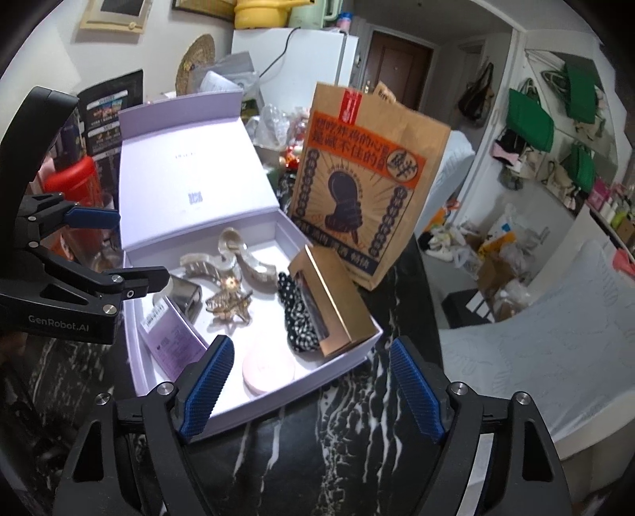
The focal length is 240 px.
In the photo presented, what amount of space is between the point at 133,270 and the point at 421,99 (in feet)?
12.96

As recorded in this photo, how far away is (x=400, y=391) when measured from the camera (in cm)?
23.2

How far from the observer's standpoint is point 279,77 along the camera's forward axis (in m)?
0.74

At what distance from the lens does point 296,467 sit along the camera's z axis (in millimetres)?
166

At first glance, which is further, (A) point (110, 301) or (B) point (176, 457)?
(A) point (110, 301)

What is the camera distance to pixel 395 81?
8.542 ft

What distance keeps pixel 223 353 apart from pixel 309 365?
157 millimetres

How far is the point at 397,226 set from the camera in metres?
0.26

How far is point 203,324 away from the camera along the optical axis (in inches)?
9.91

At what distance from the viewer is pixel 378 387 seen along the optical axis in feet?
0.77

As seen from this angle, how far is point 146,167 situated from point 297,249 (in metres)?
0.26

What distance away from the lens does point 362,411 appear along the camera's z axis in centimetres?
21.3

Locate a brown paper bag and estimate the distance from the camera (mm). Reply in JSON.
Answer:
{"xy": [369, 179], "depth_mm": 249}

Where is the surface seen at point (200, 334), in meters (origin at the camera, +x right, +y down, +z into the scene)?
(-0.123, 0.070, 0.242)

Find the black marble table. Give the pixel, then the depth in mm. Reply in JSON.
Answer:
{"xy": [302, 445], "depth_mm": 183}

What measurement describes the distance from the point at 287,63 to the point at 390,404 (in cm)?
107.7

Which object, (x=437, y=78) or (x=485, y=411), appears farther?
(x=437, y=78)

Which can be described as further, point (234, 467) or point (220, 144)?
point (220, 144)

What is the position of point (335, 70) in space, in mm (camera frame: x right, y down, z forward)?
(87, -781, 711)
